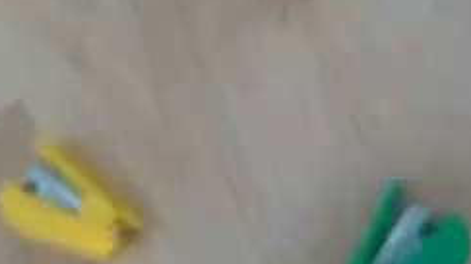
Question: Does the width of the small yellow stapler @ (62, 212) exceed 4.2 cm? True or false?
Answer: false

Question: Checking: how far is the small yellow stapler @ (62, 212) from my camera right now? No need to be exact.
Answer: 17 cm

